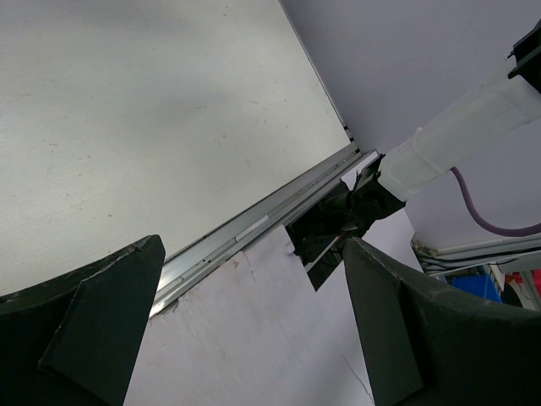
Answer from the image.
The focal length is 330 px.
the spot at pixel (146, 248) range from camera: 13 cm.
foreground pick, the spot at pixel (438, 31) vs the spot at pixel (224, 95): The spot at pixel (224, 95).
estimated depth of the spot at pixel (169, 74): 44 cm.
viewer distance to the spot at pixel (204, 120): 46 cm.
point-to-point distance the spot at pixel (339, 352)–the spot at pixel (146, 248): 47 cm.
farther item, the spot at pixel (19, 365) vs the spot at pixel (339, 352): The spot at pixel (339, 352).
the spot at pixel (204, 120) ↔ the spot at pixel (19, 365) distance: 42 cm.
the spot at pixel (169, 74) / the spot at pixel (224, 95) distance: 9 cm.
